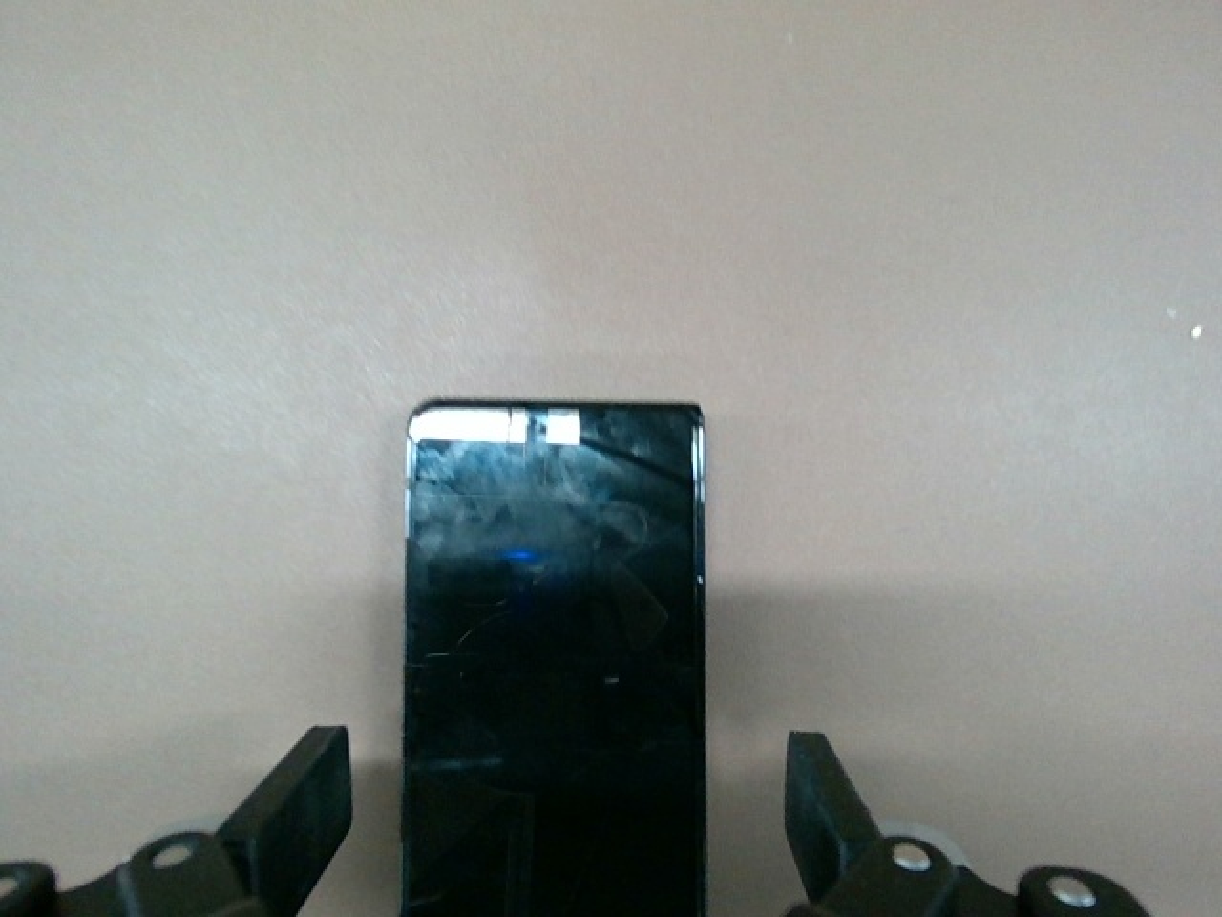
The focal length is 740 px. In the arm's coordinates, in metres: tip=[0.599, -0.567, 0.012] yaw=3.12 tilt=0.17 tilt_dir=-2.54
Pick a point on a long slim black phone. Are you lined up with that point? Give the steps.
Long slim black phone: pixel (554, 663)
Where the gripper would land: (570, 746)
Gap right in the picture ~ -0.003 m
Gap up in the picture ~ 0.019 m
Picture right, in the arm's axes = (cos(yaw), sin(yaw)) = (cos(3.12), sin(3.12)) = (-1.000, 0.022)
Picture up, in the arm's axes = (-sin(yaw), cos(yaw)) = (-0.022, -1.000)
Move = gap right * picture right + gap up * picture up = -0.003 * (-1.000, 0.022) + 0.019 * (-0.022, -1.000) = (0.003, -0.019) m
Target = tip + move = (0.599, -0.567) + (0.003, -0.019) = (0.602, -0.586) m
Length of the move = sqrt(0.003**2 + (-0.019)**2) = 0.019 m
Lined up (within 0.02 m)? 0.019 < 0.02, so yes
